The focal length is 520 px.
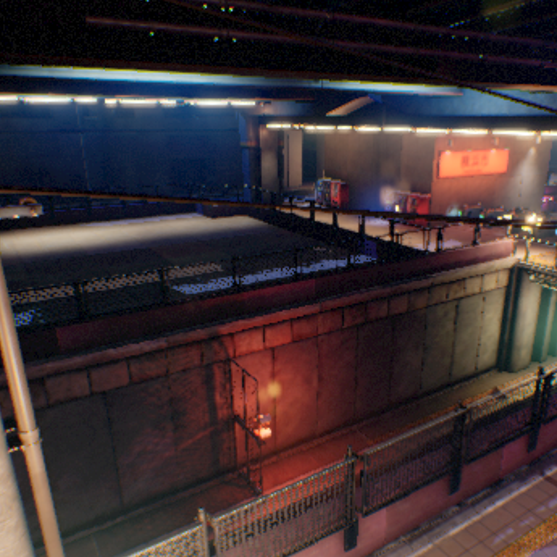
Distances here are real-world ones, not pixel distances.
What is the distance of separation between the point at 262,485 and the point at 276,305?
6412 millimetres

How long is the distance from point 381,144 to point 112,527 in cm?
2870

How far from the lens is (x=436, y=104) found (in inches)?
903

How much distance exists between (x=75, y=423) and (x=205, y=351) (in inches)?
180

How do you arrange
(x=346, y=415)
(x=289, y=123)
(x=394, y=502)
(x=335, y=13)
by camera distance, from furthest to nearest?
(x=289, y=123) → (x=346, y=415) → (x=335, y=13) → (x=394, y=502)

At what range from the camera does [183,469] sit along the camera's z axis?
18714 millimetres

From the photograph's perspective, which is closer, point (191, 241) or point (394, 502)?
point (394, 502)

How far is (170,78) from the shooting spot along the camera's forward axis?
52.0 feet

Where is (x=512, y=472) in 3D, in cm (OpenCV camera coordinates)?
(482, 399, 1001)

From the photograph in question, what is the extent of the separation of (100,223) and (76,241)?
539cm

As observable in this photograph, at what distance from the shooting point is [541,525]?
8.65 metres

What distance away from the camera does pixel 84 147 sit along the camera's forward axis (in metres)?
45.6

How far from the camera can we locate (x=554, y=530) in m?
8.53

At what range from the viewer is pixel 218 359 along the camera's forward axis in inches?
720

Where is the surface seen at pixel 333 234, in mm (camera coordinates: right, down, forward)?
(3169, -2365, 28889)

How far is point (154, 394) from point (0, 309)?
11452 mm

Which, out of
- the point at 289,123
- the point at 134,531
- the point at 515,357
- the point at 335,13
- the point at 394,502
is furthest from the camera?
the point at 289,123

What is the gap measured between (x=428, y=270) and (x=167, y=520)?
1462cm

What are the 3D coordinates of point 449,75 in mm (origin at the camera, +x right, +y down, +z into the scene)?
(4703, -5500, 14028)

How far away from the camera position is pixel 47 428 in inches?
629

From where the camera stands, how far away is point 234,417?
19.0 m

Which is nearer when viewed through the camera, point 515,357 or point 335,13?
point 335,13

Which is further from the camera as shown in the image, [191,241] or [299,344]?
[191,241]
